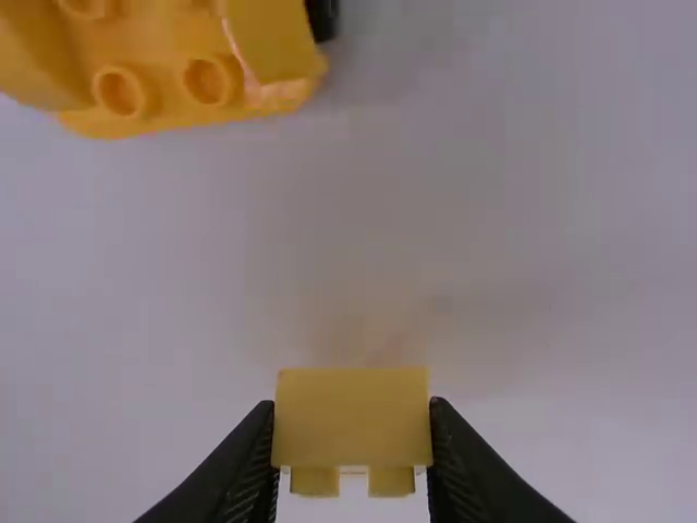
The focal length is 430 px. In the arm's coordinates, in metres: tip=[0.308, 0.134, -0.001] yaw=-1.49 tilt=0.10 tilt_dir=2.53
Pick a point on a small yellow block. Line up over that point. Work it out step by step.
Small yellow block: at (351, 437)
Spot straight below the gripper: (352, 423)
Offset right in the image ≈ 0.000 m
Offset up in the image ≈ 0.004 m
Image right, in the arm's axes = (cos(yaw), sin(yaw)) = (cos(-1.49), sin(-1.49)) = (0.081, -0.997)
Image up, in the arm's axes = (-sin(yaw), cos(yaw)) = (0.997, 0.081)
Move = offset right × image right + offset up × image up = 0.000 × (0.081, -0.997) + 0.004 × (0.997, 0.081) = (0.004, 0.000) m
Target = tip + move = (0.308, 0.134) + (0.004, 0.000) = (0.312, 0.134) m
Distance to move = √(0.004² + 0.000²) = 0.004 m
Lined up already (within 0.02 m)? 0.004 < 0.02, so yes
